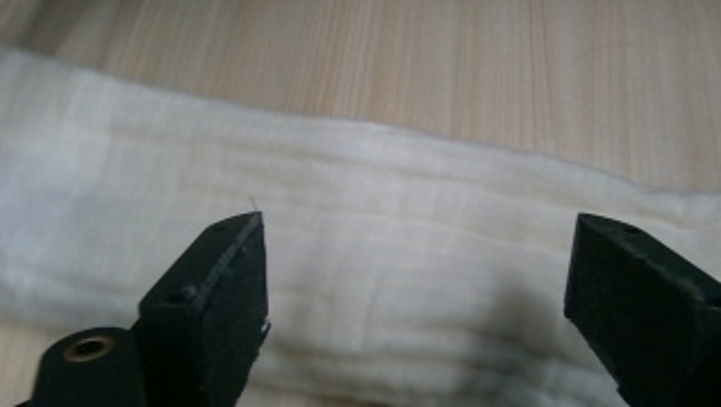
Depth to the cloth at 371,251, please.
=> 0.142 m.
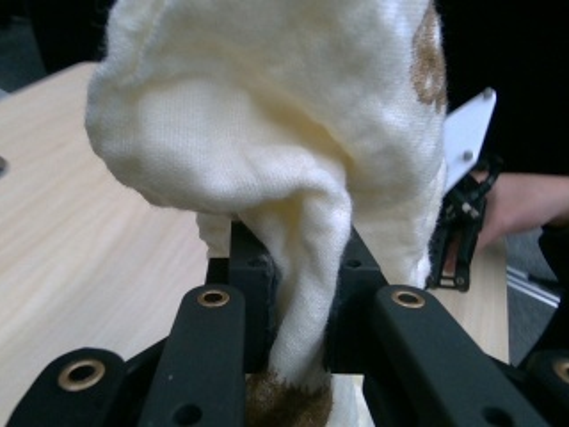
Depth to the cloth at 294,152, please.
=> 0.080 m.
